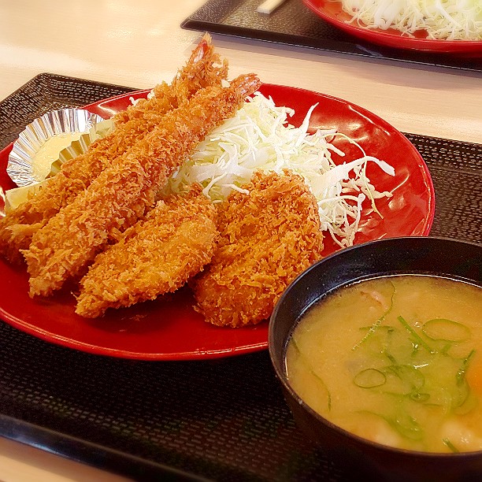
1. From this vantage point, how far off is the sliced green onion located at x=446, y=330, in m? Answer in a sentence.
In camera coordinates, the sliced green onion located at x=446, y=330 has a depth of 0.353 m.
2. How far off is the aluminum foil cup from whoever took this picture, in m? Answer in a sentence.
The distance between the lens and the aluminum foil cup is 0.534 m.
3. Compute the depth of the fried shrimp located at x=126, y=187 in camera coordinates. Use m. Answer in a sentence.
From the viewpoint of this photo, the fried shrimp located at x=126, y=187 is 0.452 m away.
